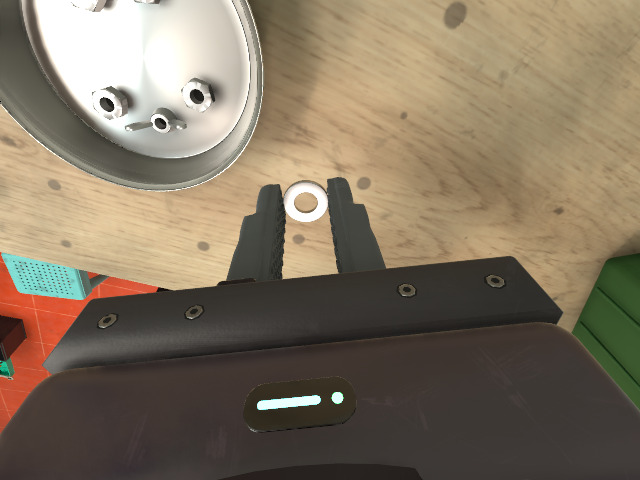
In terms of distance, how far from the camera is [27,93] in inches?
7.07

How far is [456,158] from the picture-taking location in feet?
0.805

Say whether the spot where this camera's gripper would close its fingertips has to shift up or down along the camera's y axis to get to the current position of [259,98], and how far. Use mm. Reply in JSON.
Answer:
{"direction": "up", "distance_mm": 59}

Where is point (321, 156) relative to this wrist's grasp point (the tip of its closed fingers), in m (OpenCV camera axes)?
(0.009, -0.043, 0.077)

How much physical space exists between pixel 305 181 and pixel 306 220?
2.3 cm

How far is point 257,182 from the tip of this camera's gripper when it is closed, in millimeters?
101

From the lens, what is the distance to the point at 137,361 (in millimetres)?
65

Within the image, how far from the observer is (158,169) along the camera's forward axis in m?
0.214

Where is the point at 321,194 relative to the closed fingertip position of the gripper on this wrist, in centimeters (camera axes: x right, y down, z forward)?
(0.8, -0.1, -0.4)

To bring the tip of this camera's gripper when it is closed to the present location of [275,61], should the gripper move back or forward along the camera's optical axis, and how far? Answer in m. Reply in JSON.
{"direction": "forward", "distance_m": 0.038}

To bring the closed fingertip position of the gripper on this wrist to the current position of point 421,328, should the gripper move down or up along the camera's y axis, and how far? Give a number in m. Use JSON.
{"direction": "down", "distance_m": 0.041}

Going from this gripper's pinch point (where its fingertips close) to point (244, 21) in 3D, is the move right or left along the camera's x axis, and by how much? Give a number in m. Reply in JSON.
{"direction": "left", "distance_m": 0.033}

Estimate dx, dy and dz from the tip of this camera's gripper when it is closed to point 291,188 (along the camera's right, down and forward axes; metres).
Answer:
(-0.007, -0.004, -0.007)

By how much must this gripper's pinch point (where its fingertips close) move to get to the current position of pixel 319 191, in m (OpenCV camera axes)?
(0.007, -0.003, -0.005)

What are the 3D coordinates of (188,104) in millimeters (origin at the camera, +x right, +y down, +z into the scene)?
(-83, -85, 193)

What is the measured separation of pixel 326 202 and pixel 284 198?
22 mm

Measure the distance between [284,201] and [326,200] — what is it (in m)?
0.022

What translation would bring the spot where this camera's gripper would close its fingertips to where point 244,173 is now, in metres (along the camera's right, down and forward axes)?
(-0.053, -0.031, 0.082)

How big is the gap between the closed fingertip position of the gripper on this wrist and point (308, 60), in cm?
10.3

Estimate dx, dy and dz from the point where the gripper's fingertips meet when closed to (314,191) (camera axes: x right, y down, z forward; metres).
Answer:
(0.005, -0.003, -0.005)
